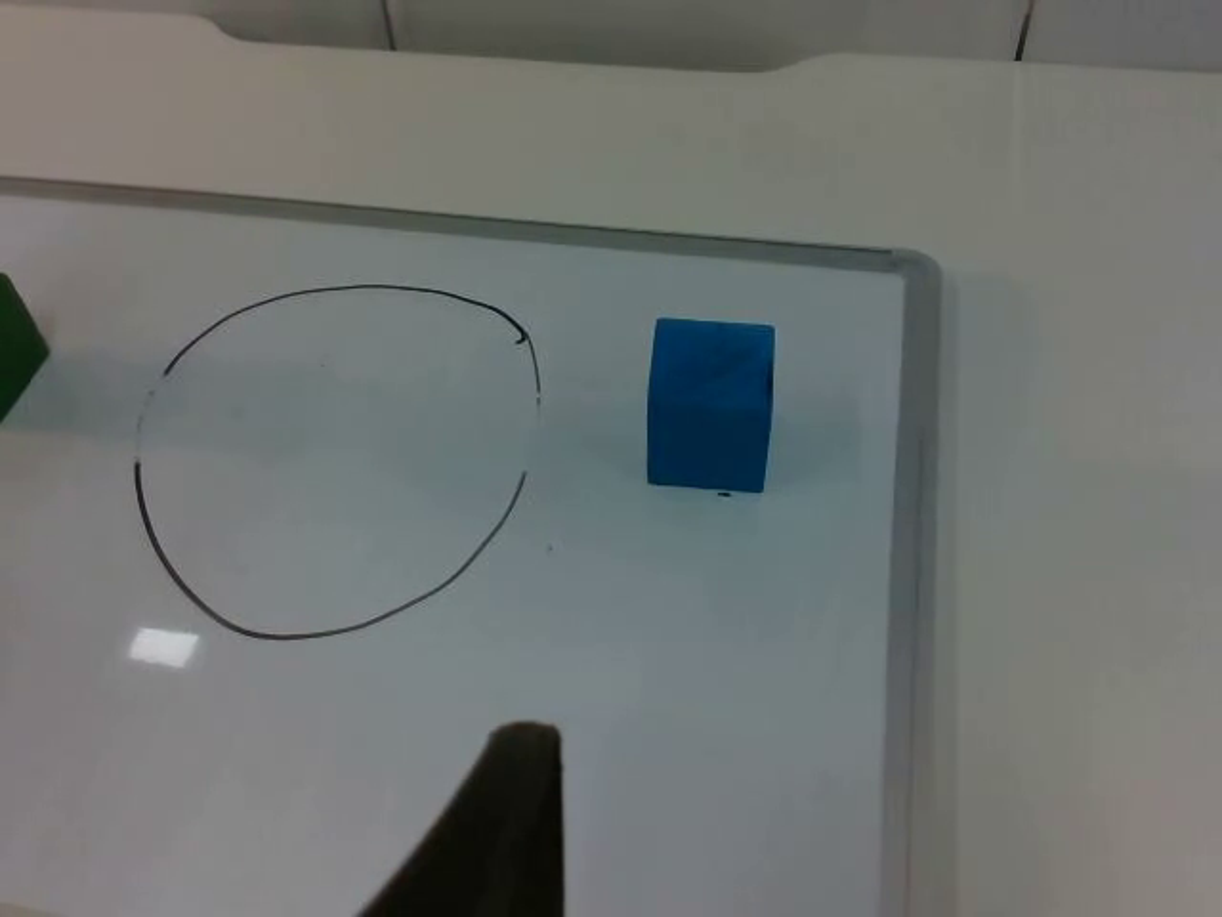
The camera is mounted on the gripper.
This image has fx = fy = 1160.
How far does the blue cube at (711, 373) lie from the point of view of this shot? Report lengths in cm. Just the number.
45
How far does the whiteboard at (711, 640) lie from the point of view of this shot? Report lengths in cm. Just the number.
43
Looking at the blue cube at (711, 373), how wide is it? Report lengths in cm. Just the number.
5
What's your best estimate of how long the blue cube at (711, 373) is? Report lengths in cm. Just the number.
7
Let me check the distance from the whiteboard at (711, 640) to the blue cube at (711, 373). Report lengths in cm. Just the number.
10
